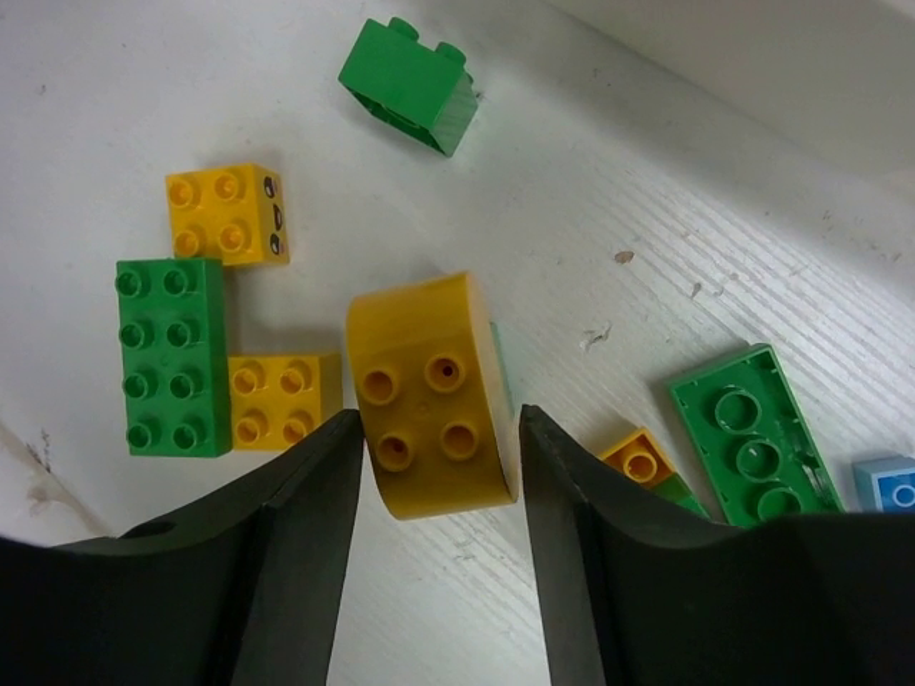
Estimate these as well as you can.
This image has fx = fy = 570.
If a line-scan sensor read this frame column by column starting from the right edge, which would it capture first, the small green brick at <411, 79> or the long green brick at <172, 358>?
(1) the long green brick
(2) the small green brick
(2) the small green brick
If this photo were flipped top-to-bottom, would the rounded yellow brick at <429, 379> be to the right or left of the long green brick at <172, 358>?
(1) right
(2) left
(1) right
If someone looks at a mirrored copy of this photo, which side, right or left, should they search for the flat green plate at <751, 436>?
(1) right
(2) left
(2) left
